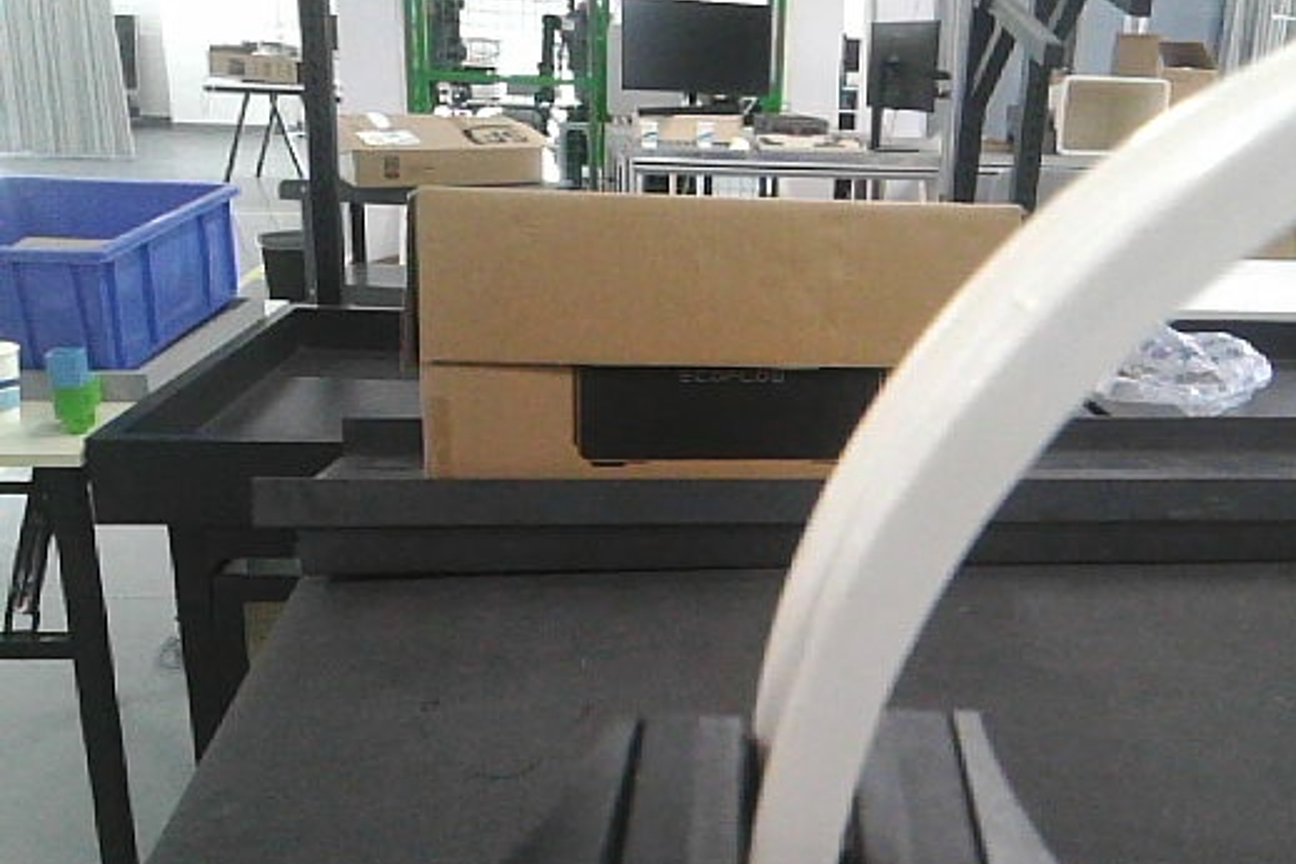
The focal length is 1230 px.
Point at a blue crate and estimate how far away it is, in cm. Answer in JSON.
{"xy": [153, 273], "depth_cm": 144.6}
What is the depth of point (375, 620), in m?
0.876
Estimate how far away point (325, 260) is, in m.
1.807
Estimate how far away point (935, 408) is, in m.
0.083
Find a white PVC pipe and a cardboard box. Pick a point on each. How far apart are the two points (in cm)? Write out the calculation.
White PVC pipe: pixel (1244, 156), depth ~ 7.9 cm
Cardboard box: pixel (752, 298), depth ~ 93.0 cm
Difference in the image plane ~ 10.2 cm
Depth difference = 93.0 - 7.9 = 85.1 cm
Straight-line distance = sqrt(difference in the image plane**2 + depth difference**2) = sqrt(10.2**2 + 85.1**2) = 85.7 cm
